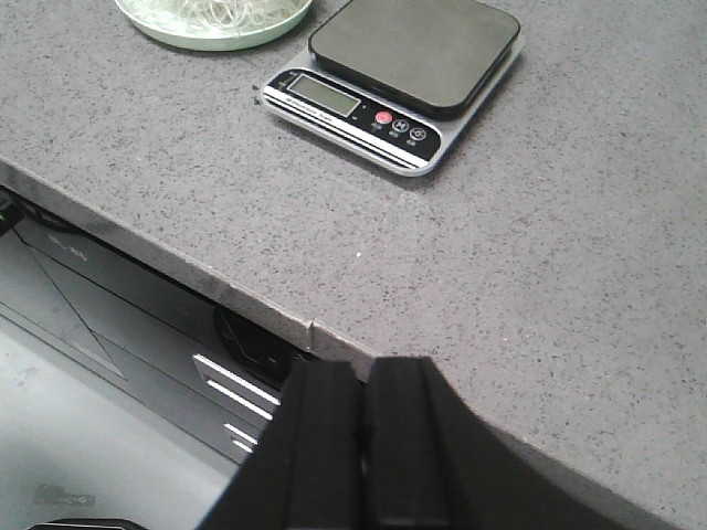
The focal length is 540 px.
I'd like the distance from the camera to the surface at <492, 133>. About 43 cm
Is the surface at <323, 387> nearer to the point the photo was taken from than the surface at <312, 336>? Yes
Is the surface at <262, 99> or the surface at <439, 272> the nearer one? The surface at <439, 272>
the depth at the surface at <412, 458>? About 8 cm
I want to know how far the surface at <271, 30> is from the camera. About 46 cm
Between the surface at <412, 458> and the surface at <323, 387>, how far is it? About 2 cm
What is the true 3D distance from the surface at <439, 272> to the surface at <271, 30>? About 26 cm
